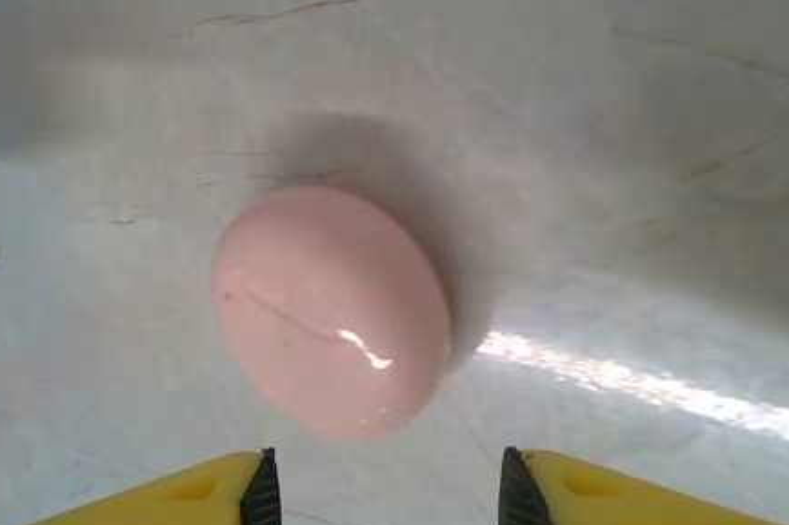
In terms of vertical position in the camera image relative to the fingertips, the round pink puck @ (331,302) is further up.
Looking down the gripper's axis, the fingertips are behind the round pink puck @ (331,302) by 3 centimeters.
